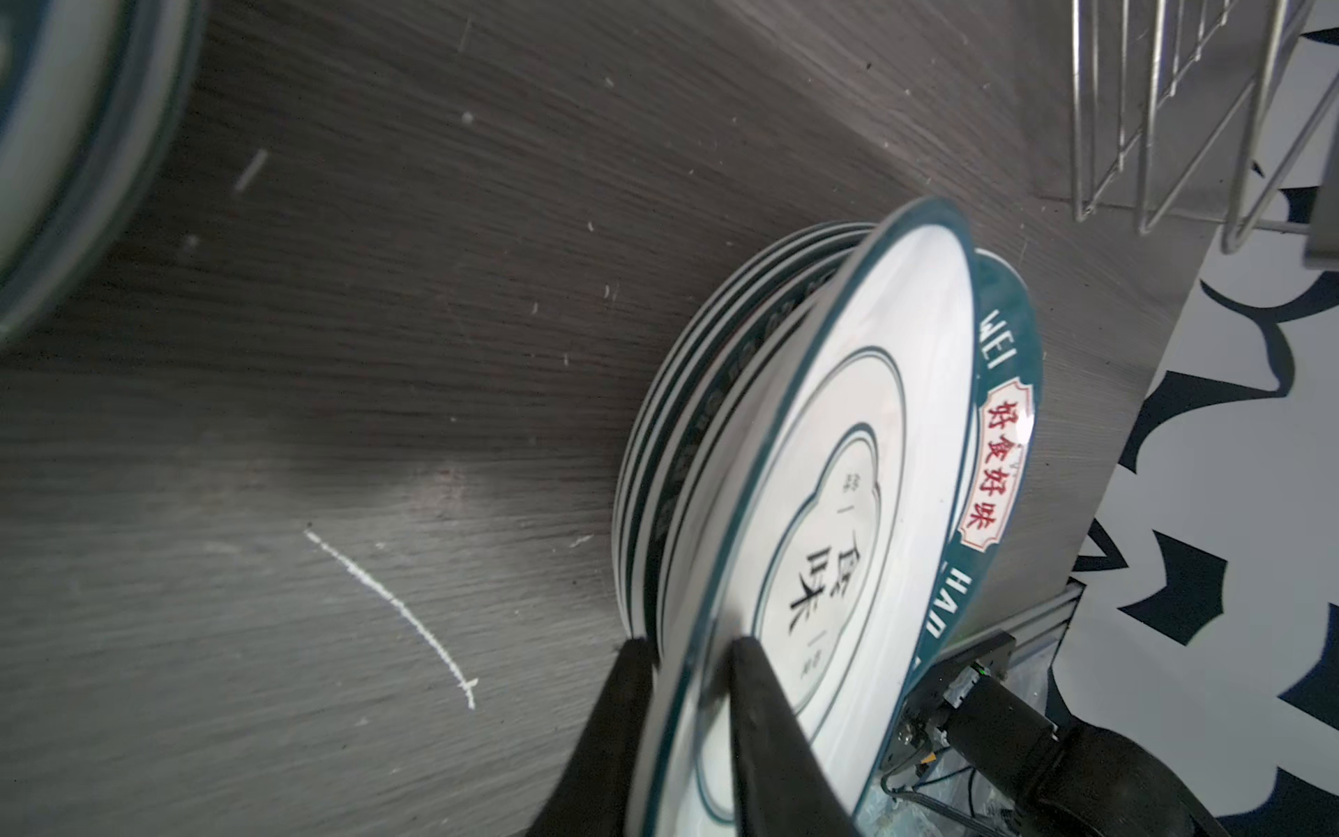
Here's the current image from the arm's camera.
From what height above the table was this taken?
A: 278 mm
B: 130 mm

B: 130 mm

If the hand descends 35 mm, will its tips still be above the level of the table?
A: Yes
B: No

A: Yes

